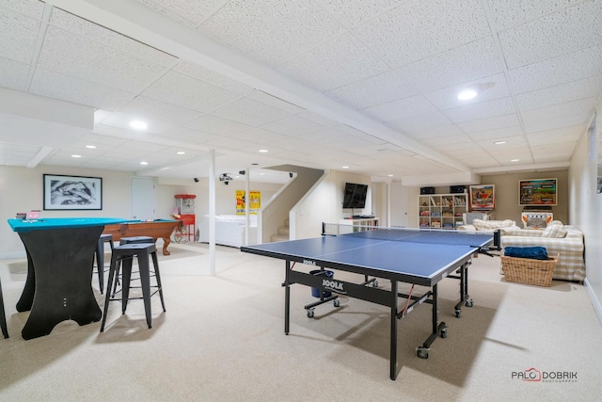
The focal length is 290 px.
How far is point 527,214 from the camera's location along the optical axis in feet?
24.5

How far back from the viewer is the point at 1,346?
92.4 inches

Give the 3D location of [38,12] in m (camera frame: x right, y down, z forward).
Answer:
(-1.30, -0.93, 1.44)

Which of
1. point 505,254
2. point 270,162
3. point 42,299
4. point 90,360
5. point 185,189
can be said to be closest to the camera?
point 90,360

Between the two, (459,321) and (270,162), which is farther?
(270,162)

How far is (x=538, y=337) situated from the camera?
247 cm

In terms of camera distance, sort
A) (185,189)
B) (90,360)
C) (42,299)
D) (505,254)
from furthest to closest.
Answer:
(185,189) > (505,254) > (42,299) > (90,360)

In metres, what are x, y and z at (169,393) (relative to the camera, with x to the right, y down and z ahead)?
(-0.79, 1.16, 1.75)

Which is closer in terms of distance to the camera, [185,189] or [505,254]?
[505,254]

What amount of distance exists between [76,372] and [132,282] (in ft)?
8.11

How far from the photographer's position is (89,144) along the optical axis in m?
4.57

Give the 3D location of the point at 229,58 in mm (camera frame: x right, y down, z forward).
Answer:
(-473, -933, 1909)

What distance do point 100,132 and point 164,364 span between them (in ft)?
9.98

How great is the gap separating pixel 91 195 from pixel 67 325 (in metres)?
5.97

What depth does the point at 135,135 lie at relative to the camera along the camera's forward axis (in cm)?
388

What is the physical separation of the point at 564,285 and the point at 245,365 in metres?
4.52

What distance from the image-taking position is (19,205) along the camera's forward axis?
22.1 ft

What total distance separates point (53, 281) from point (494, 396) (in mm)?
3556

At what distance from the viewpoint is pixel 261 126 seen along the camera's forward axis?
11.7 feet

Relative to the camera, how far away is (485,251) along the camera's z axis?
294 centimetres

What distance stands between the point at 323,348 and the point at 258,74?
7.01 feet

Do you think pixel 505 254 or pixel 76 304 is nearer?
pixel 76 304

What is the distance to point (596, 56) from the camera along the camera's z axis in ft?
6.37
